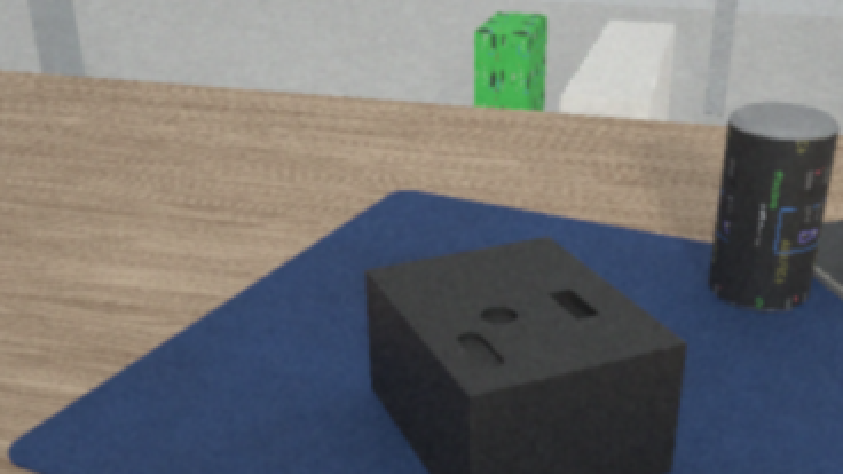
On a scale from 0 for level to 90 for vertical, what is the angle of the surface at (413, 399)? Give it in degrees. 90
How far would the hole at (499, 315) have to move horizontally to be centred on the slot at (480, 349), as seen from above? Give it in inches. 1.4
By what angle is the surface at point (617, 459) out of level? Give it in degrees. 90
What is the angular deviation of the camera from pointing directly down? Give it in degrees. 66
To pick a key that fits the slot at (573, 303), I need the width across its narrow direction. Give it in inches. 0.5
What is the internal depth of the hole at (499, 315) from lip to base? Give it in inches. 0.2
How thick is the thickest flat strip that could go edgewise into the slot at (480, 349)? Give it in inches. 0.5
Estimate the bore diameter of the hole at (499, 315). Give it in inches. 0.7
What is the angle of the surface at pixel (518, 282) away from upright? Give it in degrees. 90
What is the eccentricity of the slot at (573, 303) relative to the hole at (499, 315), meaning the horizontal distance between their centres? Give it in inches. 1.5
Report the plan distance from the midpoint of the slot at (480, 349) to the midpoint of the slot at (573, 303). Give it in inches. 2.6
